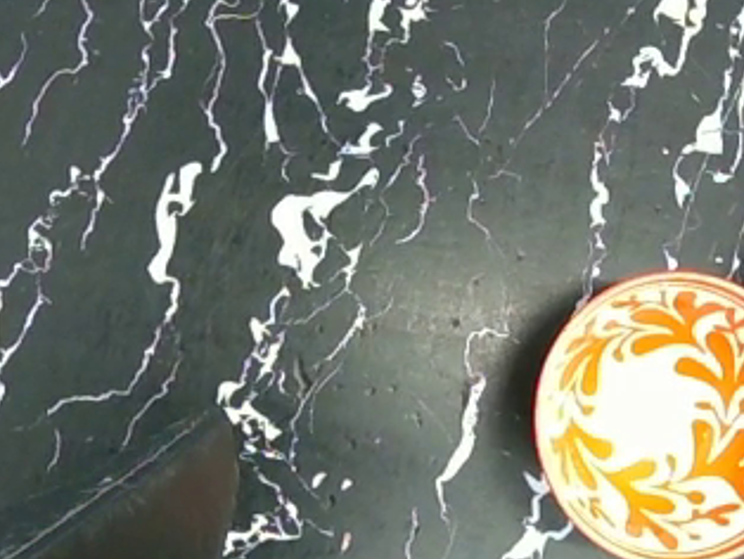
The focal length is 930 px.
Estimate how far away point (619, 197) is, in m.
0.42
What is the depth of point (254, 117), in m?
0.39
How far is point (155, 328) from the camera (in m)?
0.38
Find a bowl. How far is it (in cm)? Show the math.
Pixel: (676, 375)
Edges: (612, 554), (729, 284)
Apparent size = sqrt((729 - 612)^2 + (554 - 284)^2) = 294 px
Physical size: about 11.4 cm
Depth = focal length * physical size / apparent size = 930 * 11.4 / 294 = 36.1 cm
